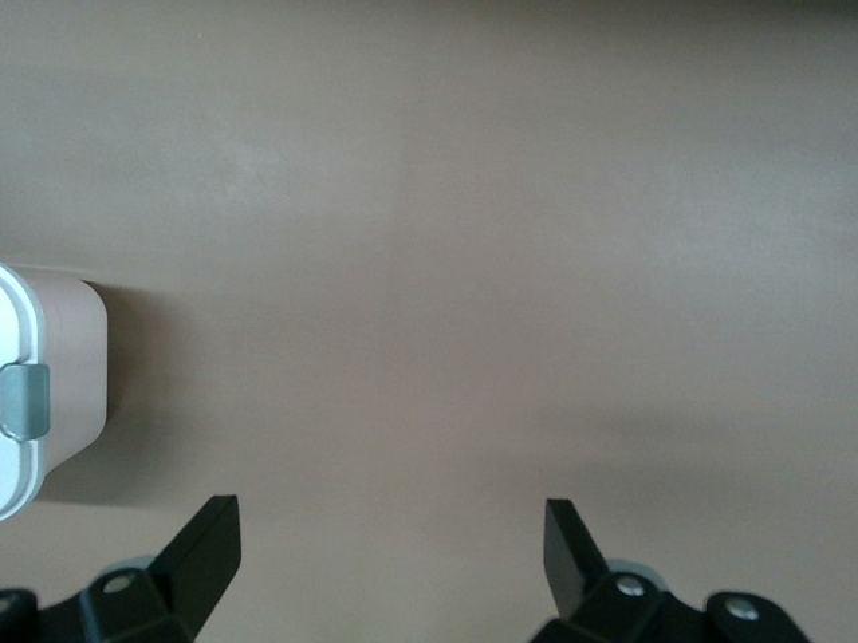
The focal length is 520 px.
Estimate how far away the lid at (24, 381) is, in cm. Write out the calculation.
Physical span ≈ 19.7 cm
Edge pixels: (24, 281), (24, 505)
Span in pixels = 505 − 281 = 224 px
Depth = focal length × physical span ÷ span in pixels = 520 × 19.7 ÷ 224 = 45.7 cm
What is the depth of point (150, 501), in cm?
60.3
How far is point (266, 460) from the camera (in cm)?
59.6
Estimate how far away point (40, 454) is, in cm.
45.2
